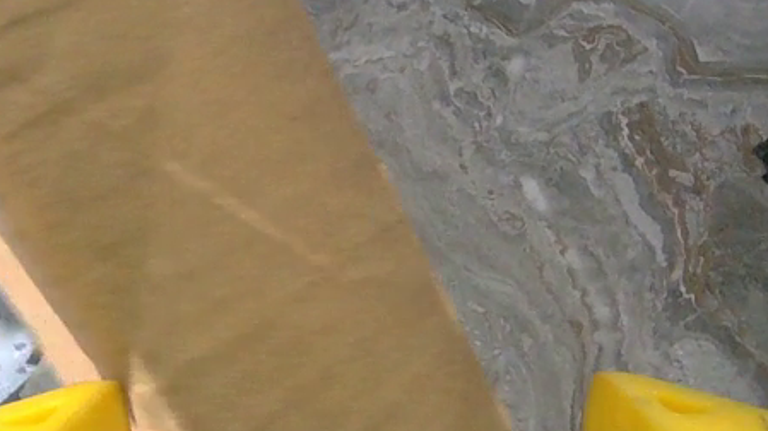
If the robot moves its gripper to the left, does the gripper head away from the cardboard @ (125,120)?
A. Yes
B. No
-> B.
Moving the gripper 50 mm ahead, are its fingertips carried past the cardboard @ (125,120)?
A. No
B. Yes
-> B.
